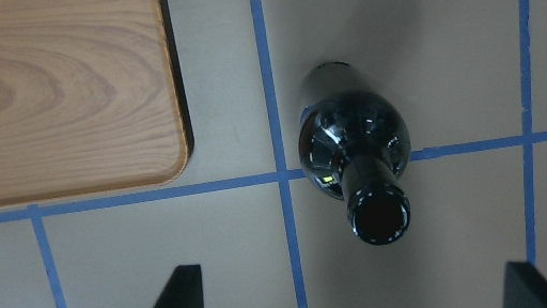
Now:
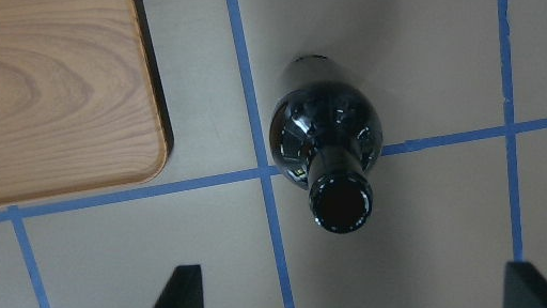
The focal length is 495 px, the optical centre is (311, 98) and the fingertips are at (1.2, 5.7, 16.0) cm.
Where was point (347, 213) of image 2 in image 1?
[385, 226]
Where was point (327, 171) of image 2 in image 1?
[364, 184]
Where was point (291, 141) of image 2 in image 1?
[321, 150]
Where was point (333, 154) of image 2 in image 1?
[368, 165]
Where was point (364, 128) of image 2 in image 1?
[393, 138]
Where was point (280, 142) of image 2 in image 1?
[309, 150]
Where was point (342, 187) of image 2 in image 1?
[381, 200]
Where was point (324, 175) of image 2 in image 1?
[362, 188]
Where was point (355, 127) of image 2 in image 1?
[384, 137]
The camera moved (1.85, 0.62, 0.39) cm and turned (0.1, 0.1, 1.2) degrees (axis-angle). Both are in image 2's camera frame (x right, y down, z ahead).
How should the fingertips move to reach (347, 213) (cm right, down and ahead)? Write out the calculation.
Same point in image 1: (385, 226)
Lens distortion: small
Without the rotation = (385, 226) rotated by (-0.1, -0.1, -1.2) degrees = (387, 225)
Shift in x = 387 - 347 = 40 px
Pixels from centre = 387 - 311 = 76 px
Depth = (focal length * move right - pixels from centre * move ahead) / shift = (495 * 1.85 - 76 * 0.39) / 40 = (915.75 - 29.64) / 40 = 886.11 / 40 = 22.2 cm
Right of the camera = (x - centre x) * depth / focal length = (347 - 311) * 22.2 / 495 = 1.6 cm
Down from the camera = (y - centre y) * depth / focal length = (213 - 98) * 22.2 / 495 = 5.2 cm
Offset = (right, down, depth) - fingertips = (1.6, 5.2, 22.2) - (1.2, 5.7, 16.0) = (0.4, -0.5, 6.2) cm
Would the fingertips close on that exact spot? no
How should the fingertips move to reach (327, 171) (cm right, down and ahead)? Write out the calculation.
Same point in image 1: (364, 184)
Lens distortion: small
Without the rotation = (364, 184) rotated by (-0.1, -0.1, -1.2) degrees = (365, 184)
Shift in x = 365 - 327 = 38 px
Pixels from centre = 365 - 311 = 54 px
Depth = (focal length * move right - pixels from centre * move ahead) / shift = (495 * 1.85 - 54 * 0.39) / 38 = (915.75 - 21.06) / 38 = 894.69 / 38 = 23.5 cm
Right of the camera = (x - centre x) * depth / focal length = (327 - 311) * 23.5 / 495 = 0.8 cm
Down from the camera = (y - centre y) * depth / focal length = (171 - 98) * 23.5 / 495 = 3.5 cm
Offset = (right, down, depth) - fingertips = (0.8, 3.5, 23.5) - (1.2, 5.7, 16.0) = (-0.4, -2.2, 7.5) cm
Would the fingertips close on that exact spot? no
